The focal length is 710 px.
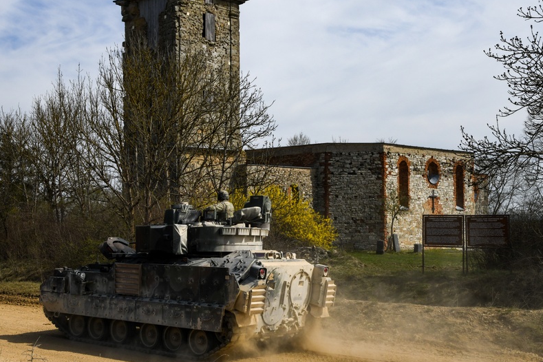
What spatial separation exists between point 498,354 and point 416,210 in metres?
20.8

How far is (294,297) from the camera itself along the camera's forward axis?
11.4m

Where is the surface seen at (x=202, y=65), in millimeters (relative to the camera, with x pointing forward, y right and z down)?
(23404, -2280, -3841)

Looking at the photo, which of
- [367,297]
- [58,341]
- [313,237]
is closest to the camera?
[58,341]

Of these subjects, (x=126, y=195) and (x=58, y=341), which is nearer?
(x=58, y=341)

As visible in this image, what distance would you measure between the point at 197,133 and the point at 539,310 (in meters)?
11.9

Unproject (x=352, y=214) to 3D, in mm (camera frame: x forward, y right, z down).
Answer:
(30728, 3507, 1443)

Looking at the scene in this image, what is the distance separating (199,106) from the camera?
21.5m

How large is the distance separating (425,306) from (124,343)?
232 inches

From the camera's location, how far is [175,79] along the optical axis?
20.6 meters

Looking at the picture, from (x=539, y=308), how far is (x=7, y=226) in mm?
19974

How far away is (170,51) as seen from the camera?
31110 mm

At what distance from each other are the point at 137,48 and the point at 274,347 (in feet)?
55.9

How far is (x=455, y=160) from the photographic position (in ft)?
110

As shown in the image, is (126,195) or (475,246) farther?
(126,195)

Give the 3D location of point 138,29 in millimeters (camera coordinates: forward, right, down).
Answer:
(33185, -6254, -7146)

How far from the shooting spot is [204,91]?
21688 mm

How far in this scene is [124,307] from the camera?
38.8ft

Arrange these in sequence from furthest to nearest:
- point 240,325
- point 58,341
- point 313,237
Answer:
point 313,237 > point 58,341 > point 240,325

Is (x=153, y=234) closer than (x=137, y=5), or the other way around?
(x=153, y=234)

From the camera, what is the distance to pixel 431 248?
103 feet

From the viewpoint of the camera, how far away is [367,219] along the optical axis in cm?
3051

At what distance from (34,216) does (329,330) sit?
1627 cm
